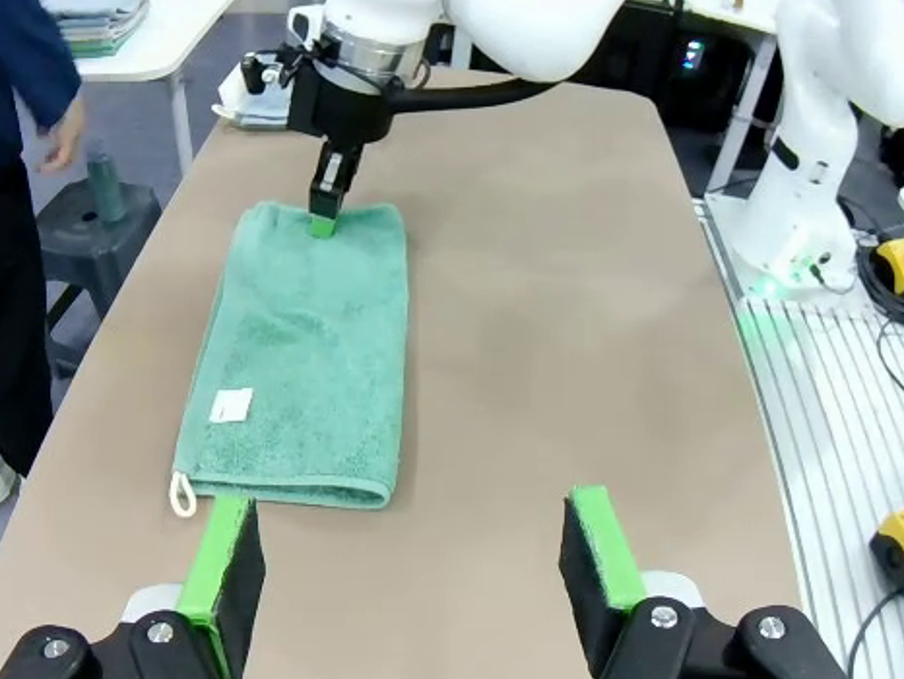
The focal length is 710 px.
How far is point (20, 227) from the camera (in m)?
0.857
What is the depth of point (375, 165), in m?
0.798
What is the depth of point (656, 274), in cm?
70.0
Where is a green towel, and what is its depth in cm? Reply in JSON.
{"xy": [307, 332], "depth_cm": 60.7}
